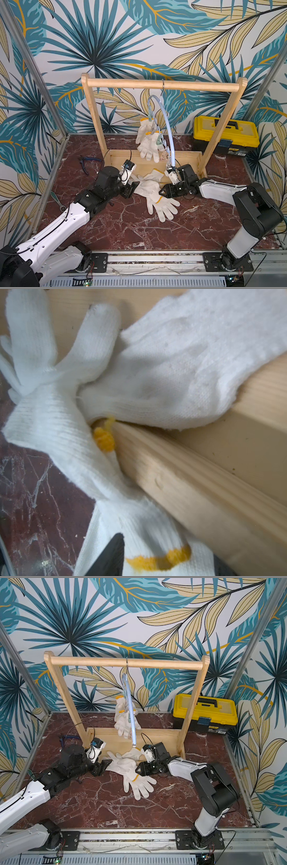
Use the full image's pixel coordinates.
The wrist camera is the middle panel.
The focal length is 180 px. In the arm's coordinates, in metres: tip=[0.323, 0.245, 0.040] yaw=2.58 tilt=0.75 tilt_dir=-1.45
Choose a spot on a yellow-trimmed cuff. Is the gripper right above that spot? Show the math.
Yellow-trimmed cuff: pixel (159, 561)
Spot straight below the gripper: (168, 542)
Offset right in the picture ≈ -0.005 m
Offset up in the picture ≈ -0.009 m
Picture right, in the arm's axes = (cos(yaw), sin(yaw)) = (cos(2.58), sin(2.58)) = (-0.846, 0.533)
Picture up, in the arm's axes = (-sin(yaw), cos(yaw)) = (-0.533, -0.846)
Move = offset right · picture right + offset up · picture up = -0.005 · (-0.846, 0.533) + (-0.009) · (-0.533, -0.846) = (0.009, 0.005) m
New position = tip + move = (0.323, 0.245) + (0.009, 0.005) = (0.332, 0.250) m
Length of the move = √(0.009² + 0.005²) = 0.010 m
Lined up (within 0.02 m)? 0.010 < 0.02, so yes
